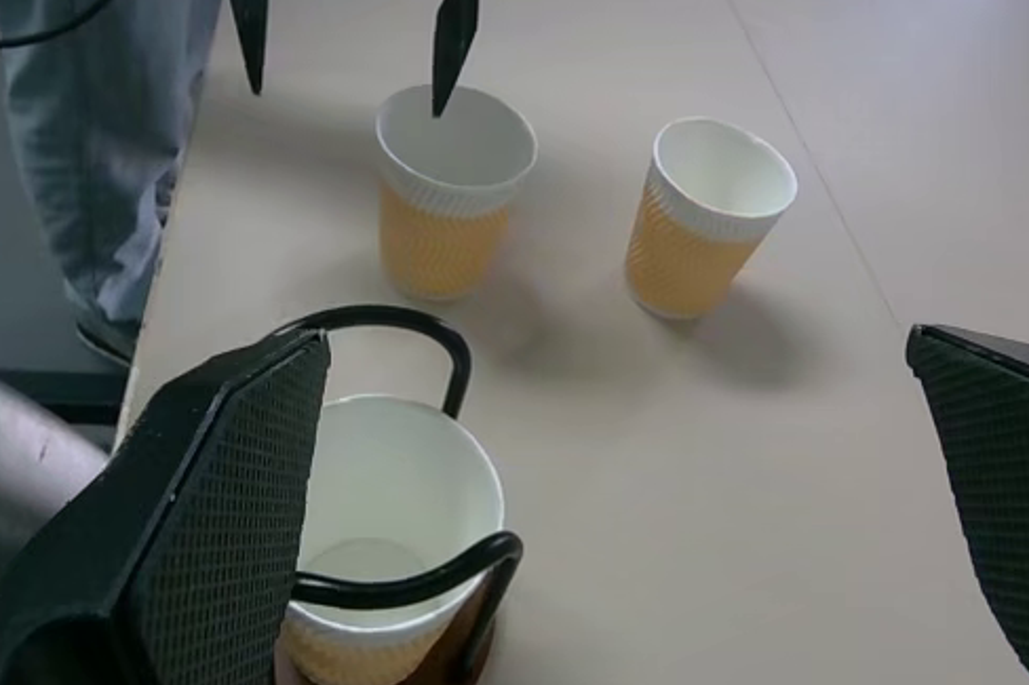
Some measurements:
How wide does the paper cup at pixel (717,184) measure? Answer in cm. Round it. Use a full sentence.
The estimated width of the paper cup at pixel (717,184) is 6 cm.
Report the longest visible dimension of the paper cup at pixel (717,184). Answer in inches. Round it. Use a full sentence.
In the real world, the longest dimension of the paper cup at pixel (717,184) is about 4 in.
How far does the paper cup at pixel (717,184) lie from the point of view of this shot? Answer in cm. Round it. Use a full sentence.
Seen from the camera, the paper cup at pixel (717,184) lies at a depth of 44 cm.
